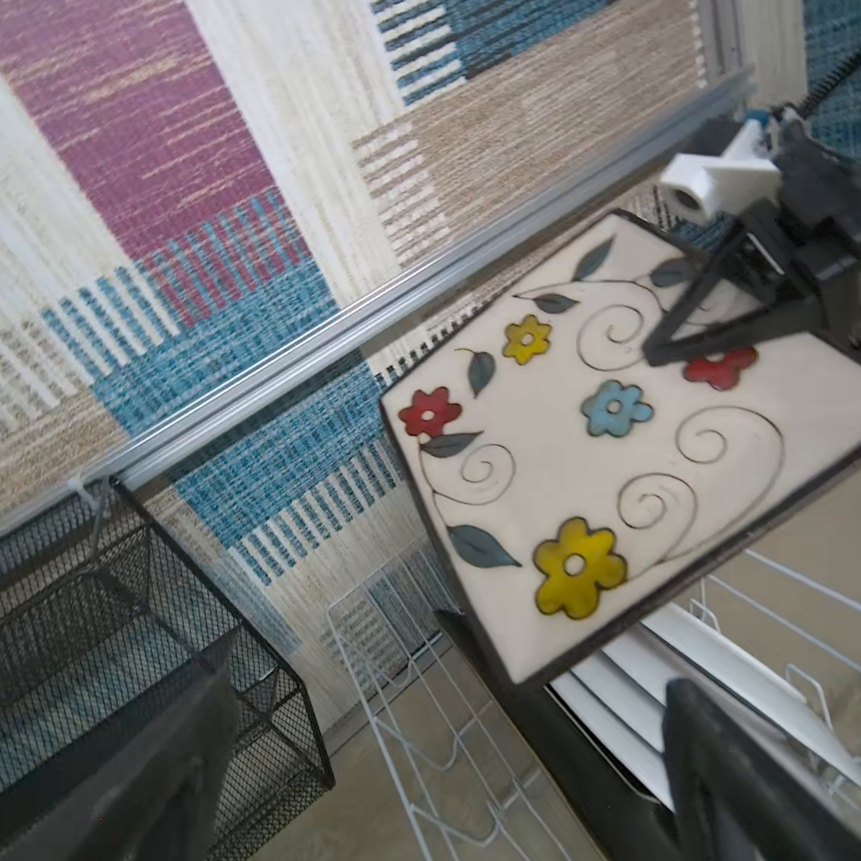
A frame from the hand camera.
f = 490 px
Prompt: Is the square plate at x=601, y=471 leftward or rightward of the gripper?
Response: right

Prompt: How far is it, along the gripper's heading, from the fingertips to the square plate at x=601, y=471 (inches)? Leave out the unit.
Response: 6.3

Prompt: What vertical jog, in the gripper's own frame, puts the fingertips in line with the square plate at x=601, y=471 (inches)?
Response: down: 1.9

